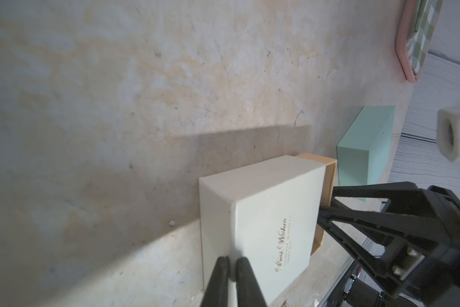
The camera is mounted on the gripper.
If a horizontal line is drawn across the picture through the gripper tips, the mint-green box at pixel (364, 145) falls above it.
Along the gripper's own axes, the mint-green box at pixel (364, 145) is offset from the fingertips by 6.3 inches to the right, 0.6 inches up and 5.0 inches forward.
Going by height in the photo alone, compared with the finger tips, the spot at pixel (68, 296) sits lower.
